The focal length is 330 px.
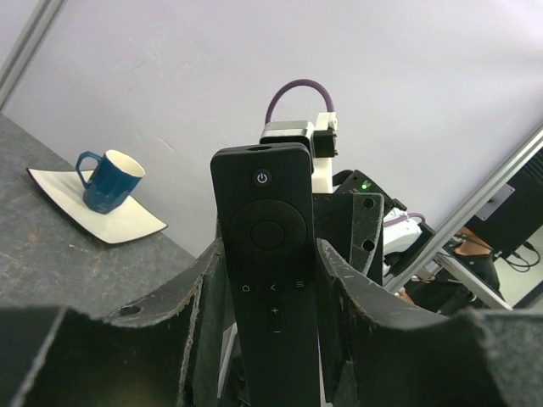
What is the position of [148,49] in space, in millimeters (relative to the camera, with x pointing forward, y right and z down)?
(737, -288, -346)

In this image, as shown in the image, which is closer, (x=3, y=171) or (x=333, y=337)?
(x=333, y=337)

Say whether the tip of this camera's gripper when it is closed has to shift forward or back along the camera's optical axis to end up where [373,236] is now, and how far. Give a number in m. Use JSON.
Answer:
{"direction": "forward", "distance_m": 0.083}

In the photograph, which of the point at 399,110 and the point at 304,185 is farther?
the point at 399,110

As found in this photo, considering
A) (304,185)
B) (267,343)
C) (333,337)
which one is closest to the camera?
(333,337)

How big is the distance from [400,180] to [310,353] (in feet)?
2.33

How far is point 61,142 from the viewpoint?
78.6cm

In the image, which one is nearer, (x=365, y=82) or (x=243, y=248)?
(x=243, y=248)

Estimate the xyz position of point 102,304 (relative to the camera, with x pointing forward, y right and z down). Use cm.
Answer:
(50.0, -26.4, 15.2)

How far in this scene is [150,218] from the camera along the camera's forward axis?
767 mm

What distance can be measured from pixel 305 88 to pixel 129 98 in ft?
1.33

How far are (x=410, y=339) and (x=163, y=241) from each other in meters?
0.77

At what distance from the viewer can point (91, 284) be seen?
51.6 centimetres

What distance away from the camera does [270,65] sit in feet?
2.43

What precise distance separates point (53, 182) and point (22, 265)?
229 millimetres

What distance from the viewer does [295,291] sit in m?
0.14

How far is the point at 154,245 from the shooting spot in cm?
72.6

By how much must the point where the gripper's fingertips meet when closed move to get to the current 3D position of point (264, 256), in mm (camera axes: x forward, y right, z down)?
(-11, -3, 2)

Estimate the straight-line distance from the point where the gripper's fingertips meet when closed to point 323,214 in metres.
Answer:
0.12

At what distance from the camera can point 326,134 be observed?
0.863ft

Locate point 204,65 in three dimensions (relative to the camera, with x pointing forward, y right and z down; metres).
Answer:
(0.744, -0.162, -0.312)

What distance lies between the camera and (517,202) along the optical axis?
2.865 ft

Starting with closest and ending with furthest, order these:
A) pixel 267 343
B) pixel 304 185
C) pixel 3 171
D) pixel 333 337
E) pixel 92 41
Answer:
pixel 333 337, pixel 304 185, pixel 267 343, pixel 3 171, pixel 92 41

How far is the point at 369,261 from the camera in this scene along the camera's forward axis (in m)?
0.23

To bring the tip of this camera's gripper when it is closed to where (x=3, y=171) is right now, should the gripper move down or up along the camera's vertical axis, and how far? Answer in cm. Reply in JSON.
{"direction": "up", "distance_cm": 7.8}

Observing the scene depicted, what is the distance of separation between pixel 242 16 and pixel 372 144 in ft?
1.34

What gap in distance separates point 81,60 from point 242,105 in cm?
37.8
